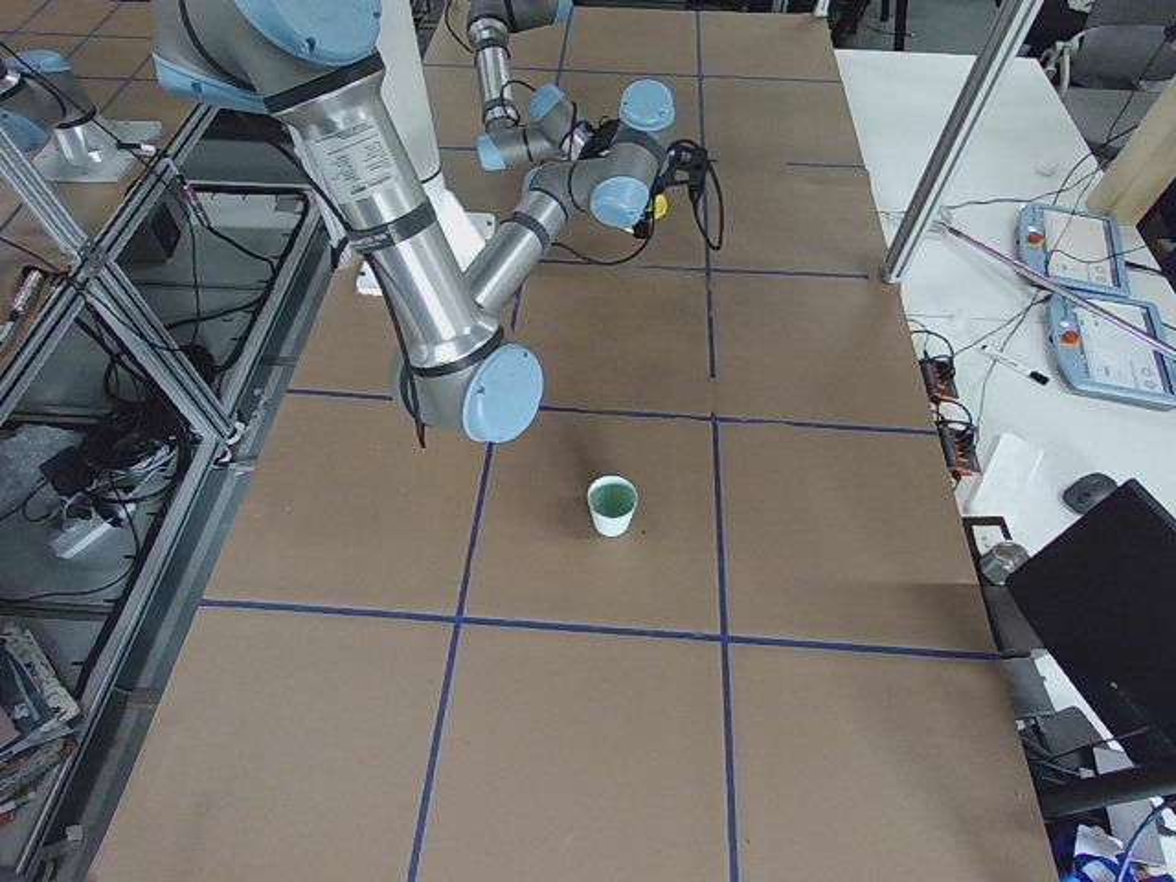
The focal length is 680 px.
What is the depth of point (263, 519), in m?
1.118
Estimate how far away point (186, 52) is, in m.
0.626
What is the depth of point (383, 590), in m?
1.050
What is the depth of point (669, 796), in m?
0.889
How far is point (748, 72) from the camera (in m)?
1.951
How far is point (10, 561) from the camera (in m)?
1.856
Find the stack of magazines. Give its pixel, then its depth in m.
(39, 715), 1.523 m
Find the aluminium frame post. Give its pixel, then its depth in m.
(1011, 32), 1.015 m
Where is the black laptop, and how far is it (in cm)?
(1101, 601), 83.0 cm
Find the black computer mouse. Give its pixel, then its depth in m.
(1088, 489), 1.224 m
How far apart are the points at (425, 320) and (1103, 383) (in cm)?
139.4
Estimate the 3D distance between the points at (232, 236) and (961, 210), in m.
2.444
